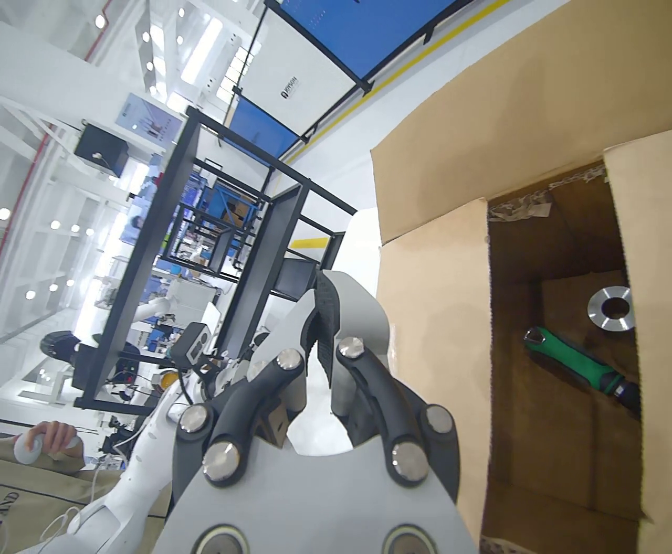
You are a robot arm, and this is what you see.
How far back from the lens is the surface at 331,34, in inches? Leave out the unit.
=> 80.7
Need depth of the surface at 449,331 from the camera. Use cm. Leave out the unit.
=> 19.2
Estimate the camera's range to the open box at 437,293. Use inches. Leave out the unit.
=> 8.4
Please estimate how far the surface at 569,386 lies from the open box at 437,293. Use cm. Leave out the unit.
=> 17.7
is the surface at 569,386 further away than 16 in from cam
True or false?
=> False
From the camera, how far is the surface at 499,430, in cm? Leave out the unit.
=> 27.0
